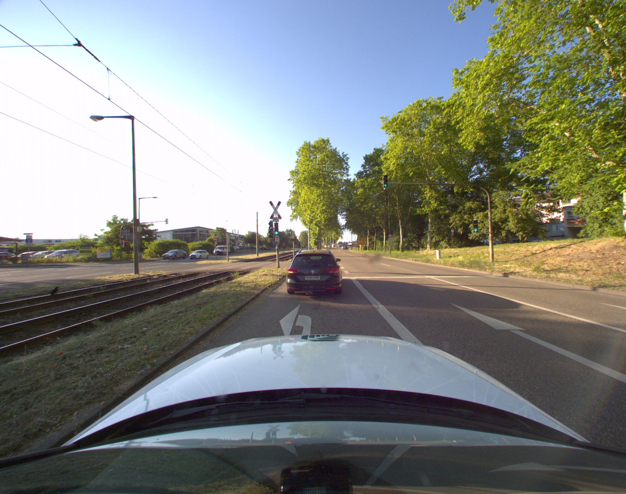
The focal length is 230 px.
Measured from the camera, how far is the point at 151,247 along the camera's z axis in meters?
46.1

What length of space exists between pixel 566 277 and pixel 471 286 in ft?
14.6

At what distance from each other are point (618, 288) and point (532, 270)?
336 cm

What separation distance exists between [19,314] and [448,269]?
61.5 ft

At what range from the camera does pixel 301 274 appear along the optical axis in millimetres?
6837

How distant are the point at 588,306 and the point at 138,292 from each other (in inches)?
548

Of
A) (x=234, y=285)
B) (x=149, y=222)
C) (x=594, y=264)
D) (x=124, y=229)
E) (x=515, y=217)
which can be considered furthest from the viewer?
(x=124, y=229)

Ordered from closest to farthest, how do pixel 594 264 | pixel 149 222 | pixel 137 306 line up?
pixel 137 306
pixel 594 264
pixel 149 222

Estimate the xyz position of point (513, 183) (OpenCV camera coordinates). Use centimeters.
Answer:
(2074, -646, 2472)

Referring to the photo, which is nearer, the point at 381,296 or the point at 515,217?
the point at 381,296

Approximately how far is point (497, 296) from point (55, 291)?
49.3 feet

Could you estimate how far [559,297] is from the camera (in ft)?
22.0

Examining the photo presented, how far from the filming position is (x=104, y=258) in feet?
111

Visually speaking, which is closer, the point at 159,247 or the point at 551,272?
the point at 551,272

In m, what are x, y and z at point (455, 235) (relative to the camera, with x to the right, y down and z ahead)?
(20.33, -1.51, 34.41)

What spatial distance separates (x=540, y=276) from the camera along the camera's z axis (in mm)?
9965

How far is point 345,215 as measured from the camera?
7119 centimetres

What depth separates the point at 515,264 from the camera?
13194 millimetres

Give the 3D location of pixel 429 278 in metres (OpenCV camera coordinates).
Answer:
(5.28, 1.53, 11.02)

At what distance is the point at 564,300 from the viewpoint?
6.38 m

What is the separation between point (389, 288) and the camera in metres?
8.44

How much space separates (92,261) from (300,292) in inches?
1589

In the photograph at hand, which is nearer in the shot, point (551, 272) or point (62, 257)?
point (551, 272)
